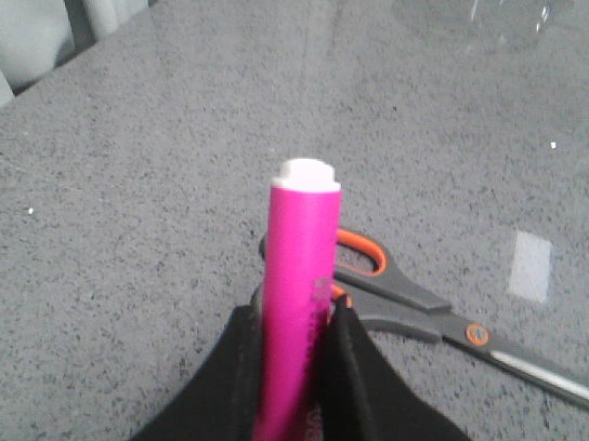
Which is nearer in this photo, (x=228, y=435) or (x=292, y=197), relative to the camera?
(x=228, y=435)

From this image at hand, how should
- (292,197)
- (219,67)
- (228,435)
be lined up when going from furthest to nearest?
(219,67)
(292,197)
(228,435)

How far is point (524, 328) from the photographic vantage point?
0.285 meters

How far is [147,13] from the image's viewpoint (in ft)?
1.639

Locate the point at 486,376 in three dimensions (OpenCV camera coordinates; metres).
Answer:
(0.093, 0.075, 0.264)

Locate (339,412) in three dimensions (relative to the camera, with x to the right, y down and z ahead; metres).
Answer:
(0.008, 0.032, 0.091)

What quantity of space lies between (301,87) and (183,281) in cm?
21.1

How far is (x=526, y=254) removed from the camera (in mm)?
322

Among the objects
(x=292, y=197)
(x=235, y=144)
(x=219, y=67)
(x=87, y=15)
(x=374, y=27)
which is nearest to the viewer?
(x=292, y=197)

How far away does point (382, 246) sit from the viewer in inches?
12.07

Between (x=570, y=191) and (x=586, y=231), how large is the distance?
37 mm

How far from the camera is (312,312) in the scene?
11.2cm

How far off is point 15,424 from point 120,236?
109 mm

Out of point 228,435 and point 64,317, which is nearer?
point 228,435

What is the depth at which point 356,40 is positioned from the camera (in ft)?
1.609

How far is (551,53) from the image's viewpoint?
50.1 centimetres

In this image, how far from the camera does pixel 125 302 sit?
278mm

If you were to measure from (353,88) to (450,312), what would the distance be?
224 millimetres

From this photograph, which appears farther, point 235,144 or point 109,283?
point 235,144

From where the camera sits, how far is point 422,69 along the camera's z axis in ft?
1.516

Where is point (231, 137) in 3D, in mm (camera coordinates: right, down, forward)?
(-45, -59, 378)

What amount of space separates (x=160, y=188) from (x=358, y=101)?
0.177 metres

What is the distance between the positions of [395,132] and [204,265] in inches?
7.23
